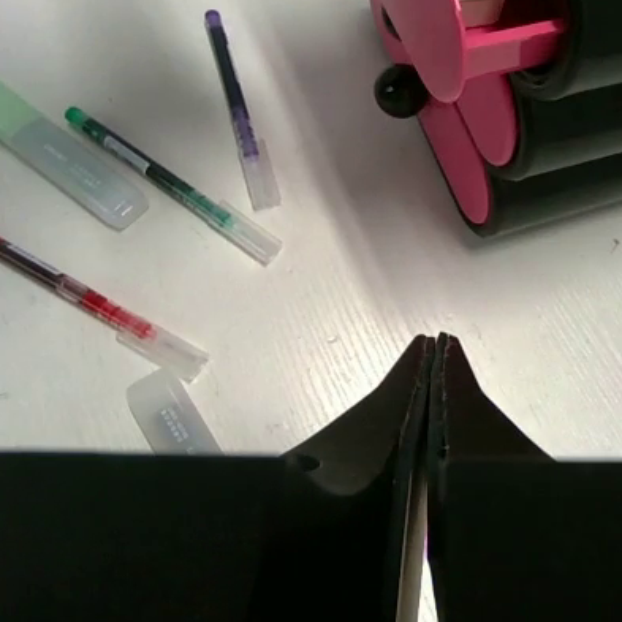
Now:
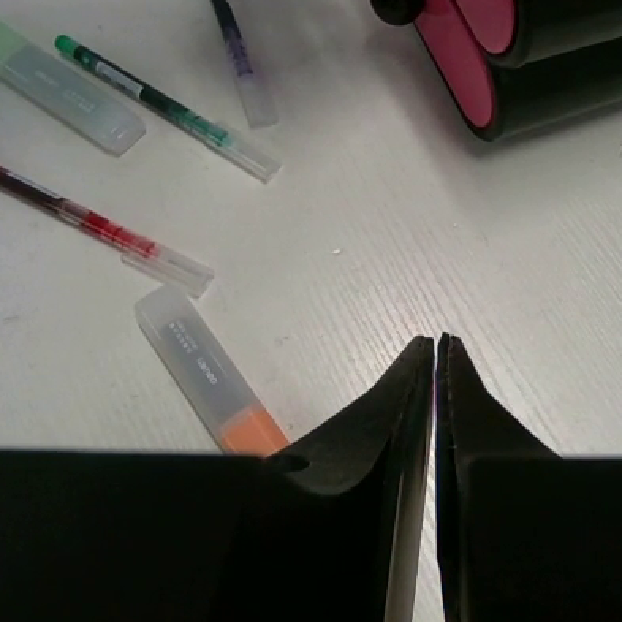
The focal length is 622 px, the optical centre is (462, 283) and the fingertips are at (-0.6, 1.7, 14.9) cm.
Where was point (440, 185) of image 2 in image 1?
[435, 275]
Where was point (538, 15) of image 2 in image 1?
[540, 137]
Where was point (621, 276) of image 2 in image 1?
[608, 374]
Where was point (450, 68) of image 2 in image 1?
[449, 165]
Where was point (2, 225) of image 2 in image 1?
out of view
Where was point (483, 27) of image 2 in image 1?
[485, 139]
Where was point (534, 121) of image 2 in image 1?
[528, 220]
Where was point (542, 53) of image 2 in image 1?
[541, 168]
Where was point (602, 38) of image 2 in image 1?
[599, 155]
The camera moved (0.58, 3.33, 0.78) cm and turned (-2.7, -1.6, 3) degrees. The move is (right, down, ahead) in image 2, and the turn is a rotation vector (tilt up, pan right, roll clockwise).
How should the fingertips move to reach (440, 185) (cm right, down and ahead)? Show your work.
Match in image 1: (435, 275)
Lens distortion: small
Corrected for the turn = (435, 275) rotated by (2.7, 1.6, -3) degrees = (451, 247)
Disparity in y = 247 - 185 = 62 px
Pixels from centre = 247 - 283 = -36 px
Depth = (focal length × move down - pixels from centre × move ahead) / disparity = (622 × 3.33 - (-36) × 0.78) / 62 = (2071.26 - (-28.08)) / 62 = 2099.34 / 62 = 33.9 cm
Right of the camera = (x - centre x) × depth / focal length = (440 - 462) × 33.9 / 622 = -1.2 cm
Down from the camera = (y - centre y) × depth / focal length = (185 - 283) × 33.9 / 622 = -5.3 cm
From the fingertips = (right, down, depth) - fingertips = (-1.2, -5.3, 33.9) - (-0.6, 1.7, 14.9) = (-0.6, -7.0, 19.0) cm
Would the fingertips close on that exact spot? no
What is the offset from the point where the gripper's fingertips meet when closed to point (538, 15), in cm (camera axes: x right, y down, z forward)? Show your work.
Match in image 1: (540, 137)
Lens distortion: small
Corrected for the turn = (540, 137) rotated by (2.7, 1.6, -3) degrees = (550, 101)
Disparity in y = 101 - 15 = 86 px
Pixels from centre = 101 - 283 = -182 px
Depth = (focal length × move down - pixels from centre × move ahead) / disparity = (622 × 3.33 - (-182) × 0.78) / 86 = (2071.26 - (-141.96)) / 86 = 2213.22 / 86 = 25.7 cm
Right of the camera = (x - centre x) × depth / focal length = (538 - 462) × 25.7 / 622 = 3.1 cm
Down from the camera = (y - centre y) × depth / focal length = (15 - 283) × 25.7 / 622 = -11.1 cm
From the fingertips = (right, down, depth) - fingertips = (3.1, -11.1, 25.7) - (-0.6, 1.7, 14.9) = (3.7, -12.8, 10.8) cm
Would the fingertips close on that exact spot? no
